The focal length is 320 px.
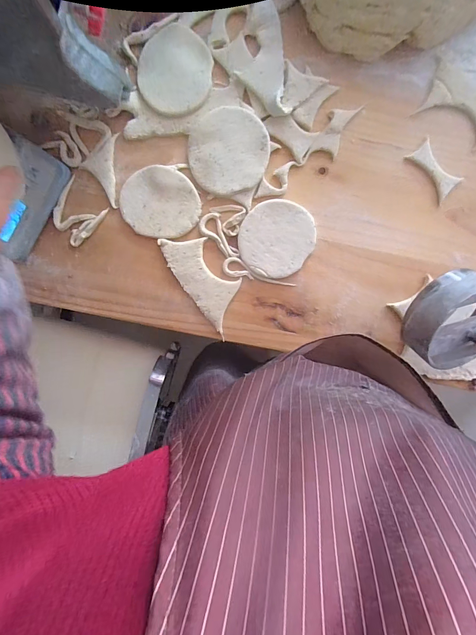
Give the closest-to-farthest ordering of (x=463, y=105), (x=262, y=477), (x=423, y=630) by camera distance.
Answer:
1. (x=423, y=630)
2. (x=262, y=477)
3. (x=463, y=105)

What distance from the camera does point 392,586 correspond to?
13.0 cm

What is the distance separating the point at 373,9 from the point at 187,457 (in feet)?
1.708

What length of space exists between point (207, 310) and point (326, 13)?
15.94 inches

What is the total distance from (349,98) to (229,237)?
249 millimetres

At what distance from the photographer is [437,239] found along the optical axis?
45.9 centimetres

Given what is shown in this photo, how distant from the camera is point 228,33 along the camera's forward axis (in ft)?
1.409

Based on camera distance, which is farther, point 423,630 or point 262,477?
point 262,477

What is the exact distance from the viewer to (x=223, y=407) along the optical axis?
9.60 inches

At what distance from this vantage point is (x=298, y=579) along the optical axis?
14.0cm

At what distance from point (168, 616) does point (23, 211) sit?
0.509 m

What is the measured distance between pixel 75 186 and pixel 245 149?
0.254 meters

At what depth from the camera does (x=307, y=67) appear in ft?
1.413

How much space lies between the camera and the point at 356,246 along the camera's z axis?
1.533 feet

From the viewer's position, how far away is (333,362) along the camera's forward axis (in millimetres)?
437

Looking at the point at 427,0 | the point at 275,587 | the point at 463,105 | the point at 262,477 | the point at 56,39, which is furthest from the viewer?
the point at 463,105

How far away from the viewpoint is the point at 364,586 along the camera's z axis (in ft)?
0.450

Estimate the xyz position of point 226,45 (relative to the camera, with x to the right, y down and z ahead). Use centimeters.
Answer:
(-1.5, -36.9, 43.1)

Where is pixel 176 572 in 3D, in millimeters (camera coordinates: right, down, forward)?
(-28, 114, 143)

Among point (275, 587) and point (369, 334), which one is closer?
point (275, 587)

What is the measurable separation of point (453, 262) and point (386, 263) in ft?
0.308

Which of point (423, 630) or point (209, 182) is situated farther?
point (209, 182)

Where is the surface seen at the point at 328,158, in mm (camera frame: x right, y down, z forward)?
(127, -223, 446)
